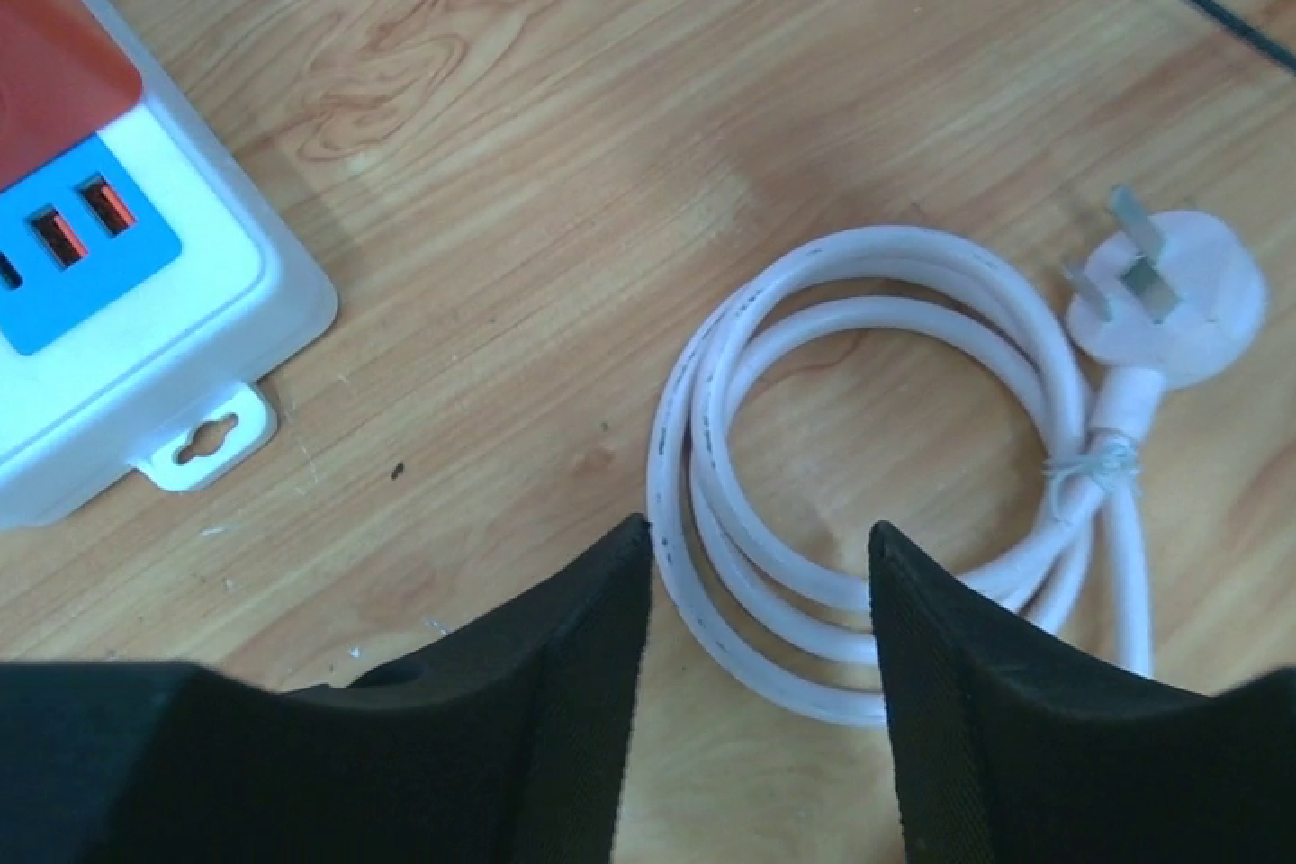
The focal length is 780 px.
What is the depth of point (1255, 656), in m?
0.178
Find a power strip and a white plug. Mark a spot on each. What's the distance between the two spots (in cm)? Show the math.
Power strip: pixel (155, 287), depth ≈ 14.2 cm
White plug: pixel (1169, 306), depth ≈ 15.4 cm
Difference in the image plane ≈ 19.3 cm
Depth difference = 15.4 - 14.2 = 1.2 cm
Straight-line distance = √(difference in the image plane² + depth difference²) = √(19.3² + 1.2²) = 19.3 cm
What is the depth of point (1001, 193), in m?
0.189
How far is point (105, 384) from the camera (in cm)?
13.9
